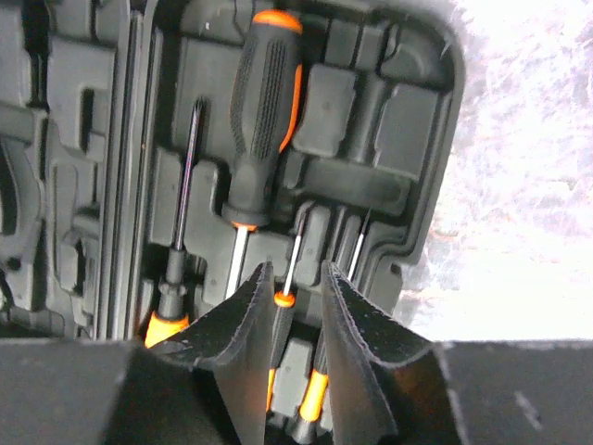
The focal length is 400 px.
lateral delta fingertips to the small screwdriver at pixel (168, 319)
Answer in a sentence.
My estimate is 0.076m left.
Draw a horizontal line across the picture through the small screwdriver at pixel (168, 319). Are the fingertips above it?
Yes.
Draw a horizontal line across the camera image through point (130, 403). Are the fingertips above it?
Yes.
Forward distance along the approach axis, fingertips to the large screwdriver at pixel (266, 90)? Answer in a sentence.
I'd say 0.077m.
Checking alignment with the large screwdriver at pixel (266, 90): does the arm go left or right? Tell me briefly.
Left, judging by the image.
